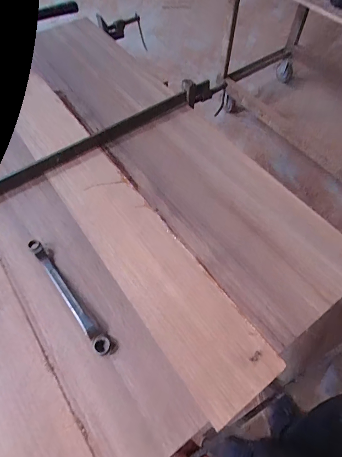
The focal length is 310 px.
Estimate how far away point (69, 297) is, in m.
0.413
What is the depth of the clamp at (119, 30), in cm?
77.6
